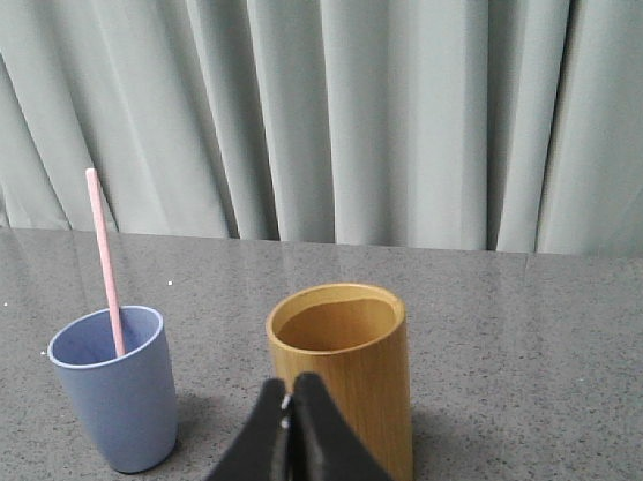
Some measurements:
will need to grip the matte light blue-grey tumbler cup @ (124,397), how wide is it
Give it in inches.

2.7

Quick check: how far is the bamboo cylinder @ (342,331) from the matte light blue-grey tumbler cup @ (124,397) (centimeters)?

15.0

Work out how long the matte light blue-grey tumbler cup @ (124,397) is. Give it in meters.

0.120

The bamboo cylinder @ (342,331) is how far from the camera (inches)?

14.7

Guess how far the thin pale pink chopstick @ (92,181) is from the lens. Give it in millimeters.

420

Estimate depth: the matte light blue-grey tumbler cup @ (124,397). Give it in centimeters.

37.7

